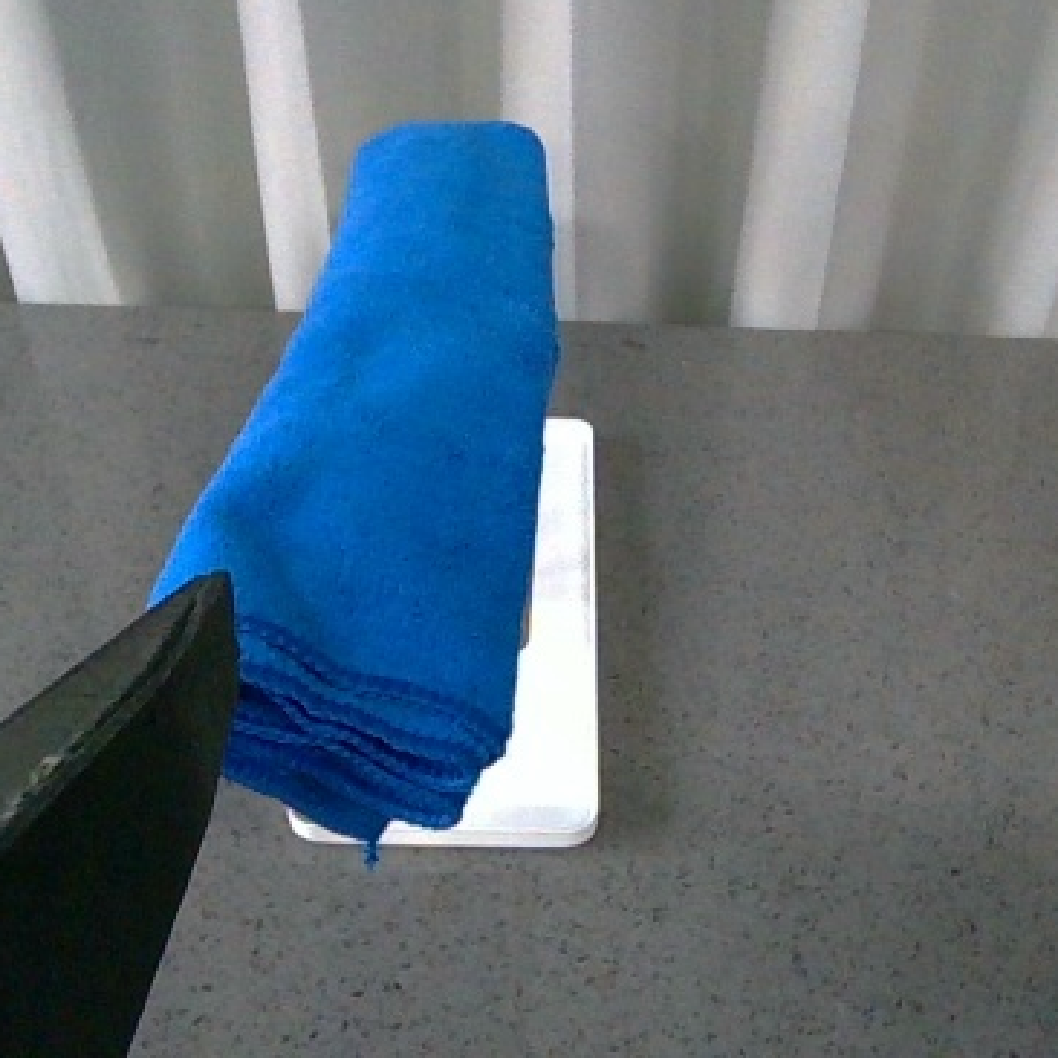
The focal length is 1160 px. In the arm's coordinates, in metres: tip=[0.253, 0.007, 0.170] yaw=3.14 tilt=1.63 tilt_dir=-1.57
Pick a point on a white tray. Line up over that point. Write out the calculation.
White tray: at (539, 796)
Going straight down, the gripper lands: below the image
Gap right in the image ≈ -0.020 m
Gap up in the image ≈ 0.217 m
Image right, in the arm's axes = (cos(yaw), sin(yaw)) = (cos(3.14), sin(3.14)) = (-1.000, 0.002)
Image up, in the arm's axes = (-sin(yaw), cos(yaw)) = (-0.002, -1.000)
Move = gap right × image right + gap up × image up = -0.020 × (-1.000, 0.002) + 0.217 × (-0.002, -1.000) = (0.020, -0.217) m
Target = tip + move = (0.253, 0.007) + (0.020, -0.217) = (0.273, -0.210) m
Distance to move = √(0.020² + (-0.217)²) = 0.218 m
Lined up before moving (within 0.02 m)? 0.218 ≥ 0.02, so no
